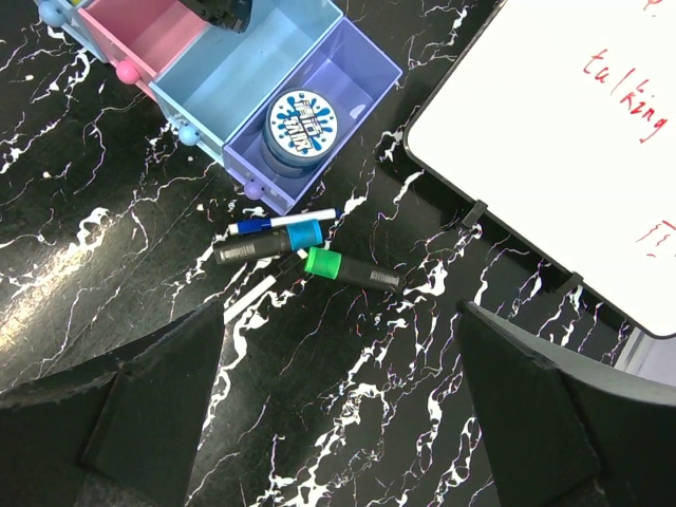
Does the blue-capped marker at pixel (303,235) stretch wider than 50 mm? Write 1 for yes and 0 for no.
0
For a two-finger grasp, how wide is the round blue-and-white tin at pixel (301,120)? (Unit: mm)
approximately 62 mm
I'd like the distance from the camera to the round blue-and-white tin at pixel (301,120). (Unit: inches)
approximately 14.0 in
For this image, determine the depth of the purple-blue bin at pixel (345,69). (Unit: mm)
approximately 432 mm
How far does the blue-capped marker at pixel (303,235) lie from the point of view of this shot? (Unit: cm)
approximately 41.0 cm
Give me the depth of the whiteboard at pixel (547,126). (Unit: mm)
approximately 399 mm
